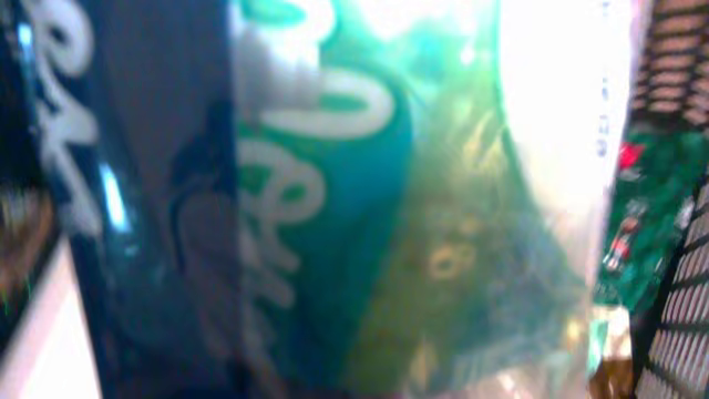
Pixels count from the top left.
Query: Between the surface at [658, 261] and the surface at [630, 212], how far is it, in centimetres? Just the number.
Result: 5
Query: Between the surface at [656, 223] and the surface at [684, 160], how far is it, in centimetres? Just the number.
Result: 7
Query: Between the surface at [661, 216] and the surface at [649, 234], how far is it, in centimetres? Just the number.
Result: 2
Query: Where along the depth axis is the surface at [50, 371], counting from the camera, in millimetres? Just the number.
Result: 344
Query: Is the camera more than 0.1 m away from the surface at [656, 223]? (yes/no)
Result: yes
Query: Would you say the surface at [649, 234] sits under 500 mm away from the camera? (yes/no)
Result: yes
